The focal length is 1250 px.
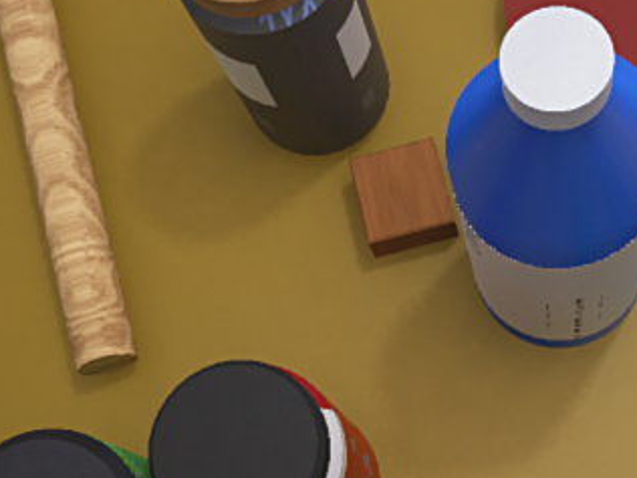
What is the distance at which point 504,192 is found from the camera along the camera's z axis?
36.4cm

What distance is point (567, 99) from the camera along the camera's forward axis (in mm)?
321

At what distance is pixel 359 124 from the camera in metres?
0.523

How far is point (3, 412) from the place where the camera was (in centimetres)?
53.5

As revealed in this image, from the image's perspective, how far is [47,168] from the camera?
0.537m

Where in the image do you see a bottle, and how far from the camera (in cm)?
(559,178), 35.1 cm
